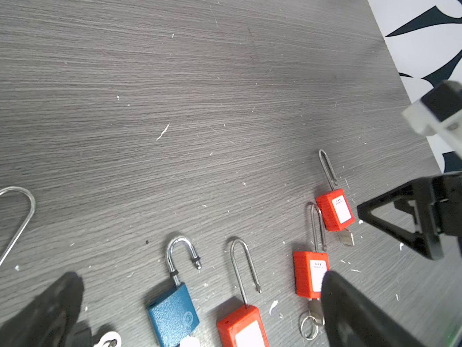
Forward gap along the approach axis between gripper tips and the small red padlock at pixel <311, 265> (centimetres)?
13.4
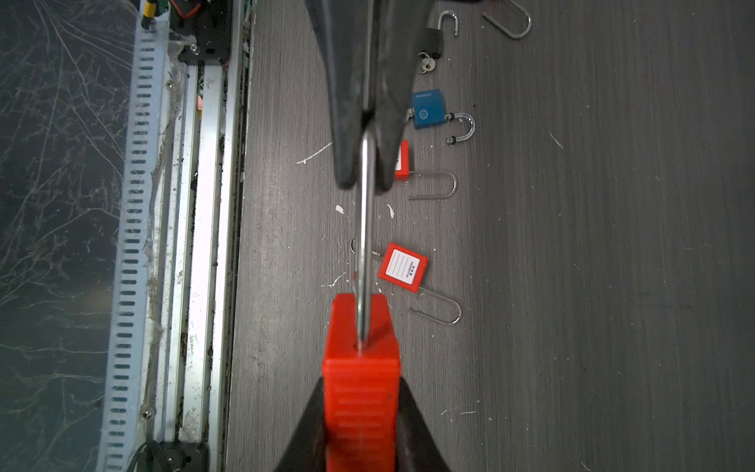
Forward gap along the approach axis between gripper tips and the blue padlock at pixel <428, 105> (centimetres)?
27.6
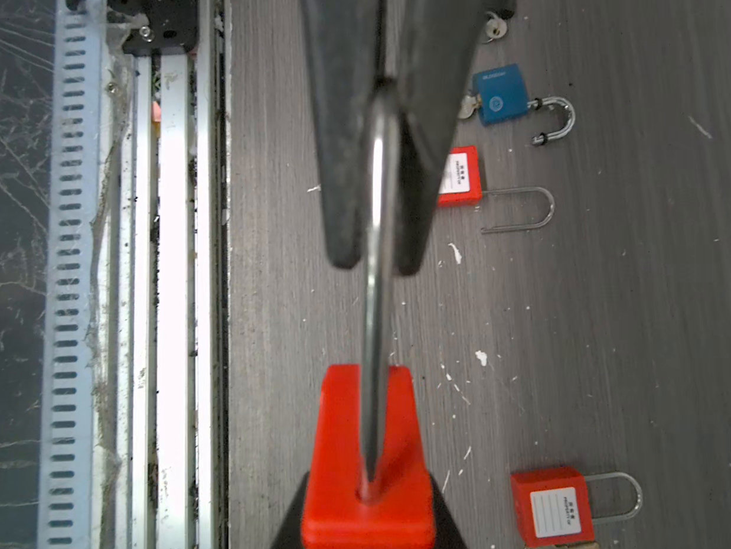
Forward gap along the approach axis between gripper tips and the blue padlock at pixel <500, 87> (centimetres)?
26.5
